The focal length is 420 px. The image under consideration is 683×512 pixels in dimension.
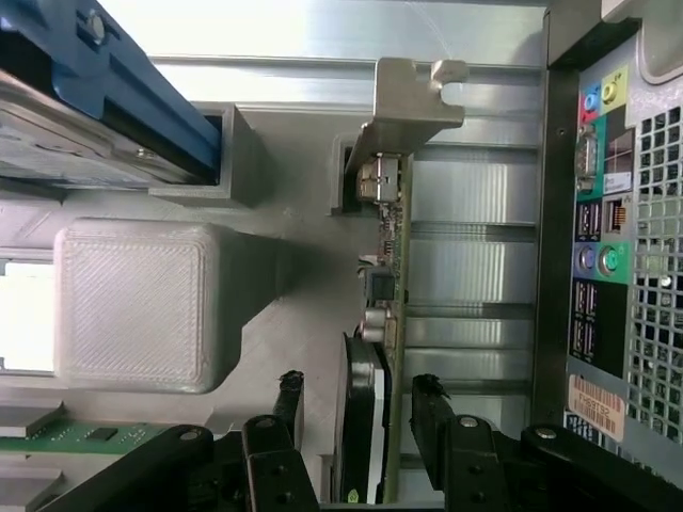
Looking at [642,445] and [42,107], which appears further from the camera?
[642,445]

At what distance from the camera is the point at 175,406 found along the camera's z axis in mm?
207

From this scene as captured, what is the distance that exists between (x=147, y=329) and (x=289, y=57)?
0.182 meters

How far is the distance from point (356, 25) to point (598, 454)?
205mm

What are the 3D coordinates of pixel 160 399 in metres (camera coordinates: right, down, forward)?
(-0.089, 0.069, 0.207)

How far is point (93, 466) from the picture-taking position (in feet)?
0.676

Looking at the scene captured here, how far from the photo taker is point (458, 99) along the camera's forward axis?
0.690 ft

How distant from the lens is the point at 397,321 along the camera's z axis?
0.428 feet

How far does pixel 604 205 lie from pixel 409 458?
15.2 centimetres

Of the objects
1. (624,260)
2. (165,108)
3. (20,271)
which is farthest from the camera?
(20,271)

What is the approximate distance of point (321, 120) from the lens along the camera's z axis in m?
0.204

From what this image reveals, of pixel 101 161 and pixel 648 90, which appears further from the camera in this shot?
pixel 648 90

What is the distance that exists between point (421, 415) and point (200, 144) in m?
0.118

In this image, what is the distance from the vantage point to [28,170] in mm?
151

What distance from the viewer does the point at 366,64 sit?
210 millimetres

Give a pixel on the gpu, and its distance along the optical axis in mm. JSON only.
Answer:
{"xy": [391, 228], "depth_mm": 143}

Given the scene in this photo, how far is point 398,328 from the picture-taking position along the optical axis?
0.431 ft

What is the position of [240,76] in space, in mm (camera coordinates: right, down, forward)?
(-50, -93, 210)
